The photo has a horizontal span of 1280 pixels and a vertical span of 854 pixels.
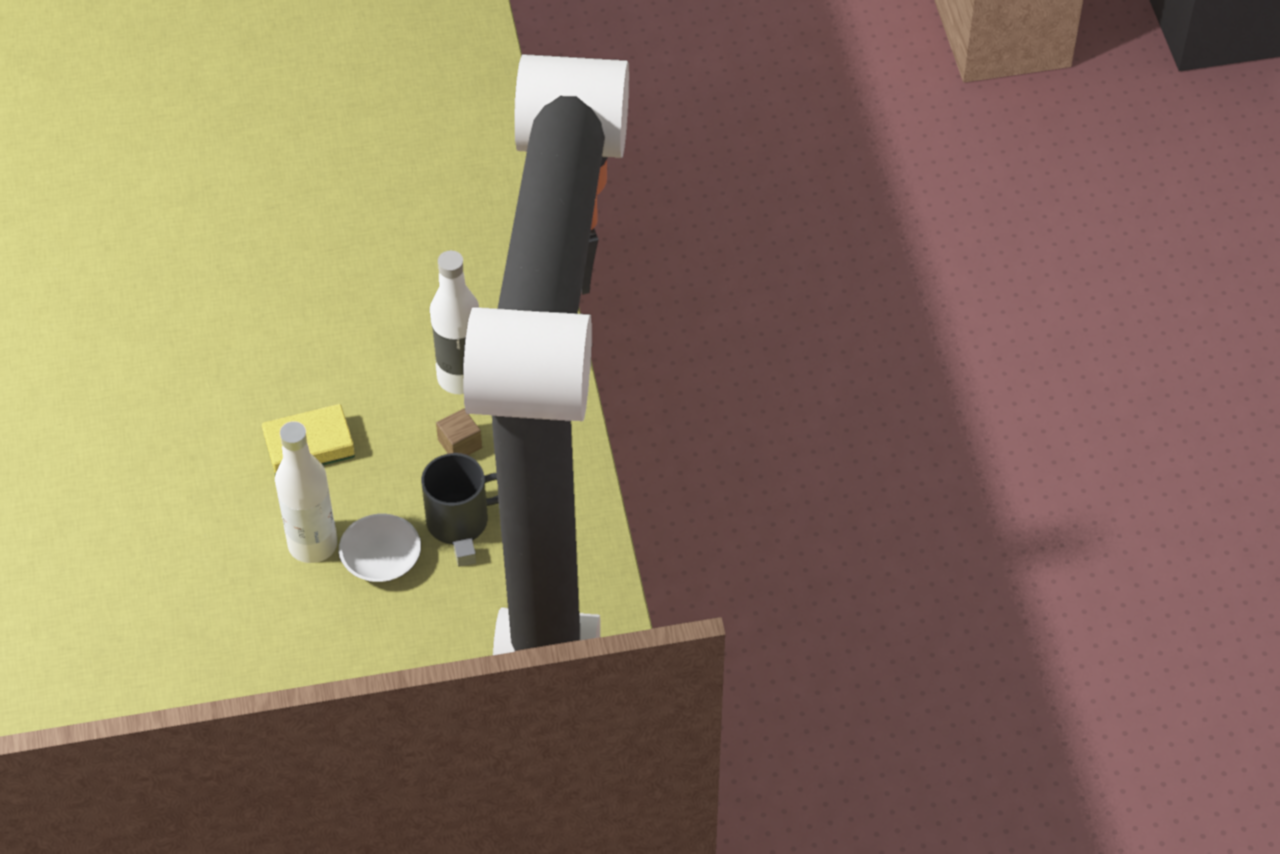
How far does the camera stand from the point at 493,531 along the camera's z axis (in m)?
3.384

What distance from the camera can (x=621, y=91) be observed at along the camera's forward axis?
113.85 inches

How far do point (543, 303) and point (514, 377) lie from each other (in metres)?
0.093

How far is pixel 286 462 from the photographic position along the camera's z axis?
3.219 m

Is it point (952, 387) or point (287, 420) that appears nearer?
point (287, 420)

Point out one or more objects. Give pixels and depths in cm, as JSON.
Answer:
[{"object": "mug", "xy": [456, 497], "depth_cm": 340.9}, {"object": "sponge", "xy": [320, 432], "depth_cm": 343.4}]

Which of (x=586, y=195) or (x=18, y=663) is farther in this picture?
(x=18, y=663)

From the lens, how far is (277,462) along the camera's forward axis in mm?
3409

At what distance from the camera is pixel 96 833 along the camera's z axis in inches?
110.04

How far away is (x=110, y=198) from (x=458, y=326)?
0.599m

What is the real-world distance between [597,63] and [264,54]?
1.054 metres

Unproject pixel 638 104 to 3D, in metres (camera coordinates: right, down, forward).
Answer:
(-0.003, -0.544, 4.677)

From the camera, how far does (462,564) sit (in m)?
3.352

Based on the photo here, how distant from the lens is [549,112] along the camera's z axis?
9.445 ft

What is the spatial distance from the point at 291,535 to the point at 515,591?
480 millimetres

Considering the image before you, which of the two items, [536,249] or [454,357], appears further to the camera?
[454,357]

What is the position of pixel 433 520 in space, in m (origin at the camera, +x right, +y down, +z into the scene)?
(-0.249, 0.113, 3.346)

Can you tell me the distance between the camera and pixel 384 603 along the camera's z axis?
332.4 cm
